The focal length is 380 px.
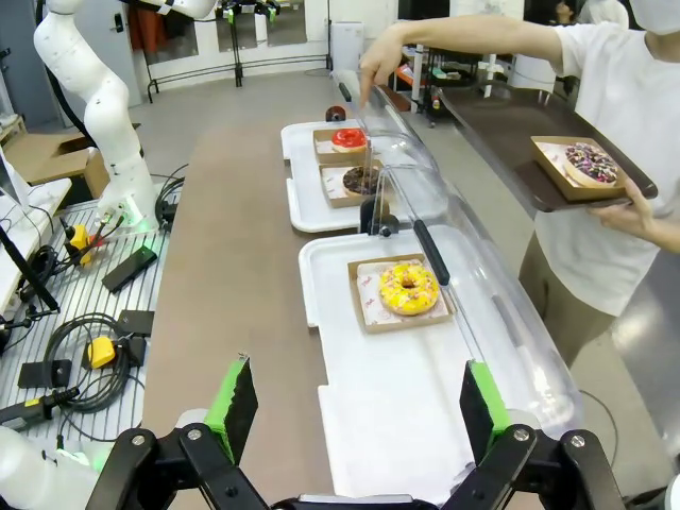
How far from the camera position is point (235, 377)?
0.137 metres

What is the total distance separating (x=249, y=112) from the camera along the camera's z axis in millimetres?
3177

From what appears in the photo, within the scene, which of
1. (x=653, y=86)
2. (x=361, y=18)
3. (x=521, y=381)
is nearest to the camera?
(x=521, y=381)

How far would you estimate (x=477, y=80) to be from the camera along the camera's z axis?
2875 millimetres

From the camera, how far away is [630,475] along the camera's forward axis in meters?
1.056

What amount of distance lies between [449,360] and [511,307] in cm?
16.1

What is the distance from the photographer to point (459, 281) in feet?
1.292

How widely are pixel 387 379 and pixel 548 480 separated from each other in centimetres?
42.4

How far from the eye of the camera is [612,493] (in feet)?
0.224

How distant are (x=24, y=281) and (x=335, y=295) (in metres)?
0.898

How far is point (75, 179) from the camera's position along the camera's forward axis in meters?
2.078

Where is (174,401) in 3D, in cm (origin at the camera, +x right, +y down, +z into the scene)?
(-23.4, 19.2, 48.9)

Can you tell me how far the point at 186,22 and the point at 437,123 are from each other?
2875 millimetres

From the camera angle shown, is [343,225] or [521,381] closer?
[521,381]

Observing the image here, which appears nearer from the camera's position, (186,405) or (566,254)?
(186,405)

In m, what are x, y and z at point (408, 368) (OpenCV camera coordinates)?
(0.094, 0.143, 0.520)

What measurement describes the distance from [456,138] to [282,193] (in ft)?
7.860

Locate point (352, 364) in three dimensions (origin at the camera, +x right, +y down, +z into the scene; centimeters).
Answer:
(1.5, 13.9, 52.5)

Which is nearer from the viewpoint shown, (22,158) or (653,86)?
(653,86)

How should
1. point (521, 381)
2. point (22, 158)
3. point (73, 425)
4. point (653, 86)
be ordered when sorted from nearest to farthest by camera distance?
1. point (521, 381)
2. point (653, 86)
3. point (73, 425)
4. point (22, 158)

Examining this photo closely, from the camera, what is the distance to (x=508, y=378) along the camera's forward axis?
328mm

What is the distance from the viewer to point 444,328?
56.3cm

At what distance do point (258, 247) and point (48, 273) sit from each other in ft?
2.033
